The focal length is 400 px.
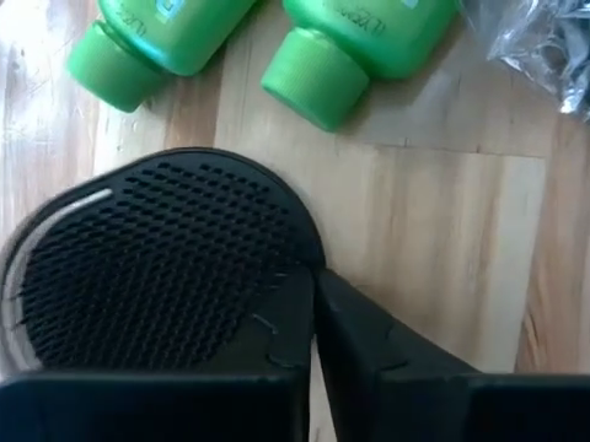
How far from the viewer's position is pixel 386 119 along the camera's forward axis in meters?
0.104

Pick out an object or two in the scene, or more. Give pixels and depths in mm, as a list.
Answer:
- black round brush [155, 265]: 113 mm

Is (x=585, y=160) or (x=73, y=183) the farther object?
(x=73, y=183)

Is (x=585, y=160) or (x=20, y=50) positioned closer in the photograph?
(x=585, y=160)

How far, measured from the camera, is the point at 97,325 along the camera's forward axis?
0.381 ft

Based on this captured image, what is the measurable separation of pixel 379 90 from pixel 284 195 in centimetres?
3.7

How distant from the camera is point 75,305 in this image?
0.117 meters

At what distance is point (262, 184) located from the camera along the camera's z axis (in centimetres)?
10.7

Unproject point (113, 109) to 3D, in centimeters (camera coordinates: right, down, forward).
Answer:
(-5.8, -3.5, 12.3)

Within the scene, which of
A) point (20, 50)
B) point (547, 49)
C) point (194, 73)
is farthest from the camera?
point (20, 50)

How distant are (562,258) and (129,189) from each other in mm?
114

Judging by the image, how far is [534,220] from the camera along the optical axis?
9.7 cm

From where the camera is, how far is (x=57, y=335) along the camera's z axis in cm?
11.8

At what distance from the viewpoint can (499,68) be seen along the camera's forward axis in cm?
9.6

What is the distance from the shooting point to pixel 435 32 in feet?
0.284

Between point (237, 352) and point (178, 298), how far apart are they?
5.5 cm

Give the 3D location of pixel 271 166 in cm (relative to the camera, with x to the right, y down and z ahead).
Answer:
(-0.7, -1.5, 11.1)

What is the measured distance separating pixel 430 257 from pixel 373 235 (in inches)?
0.60
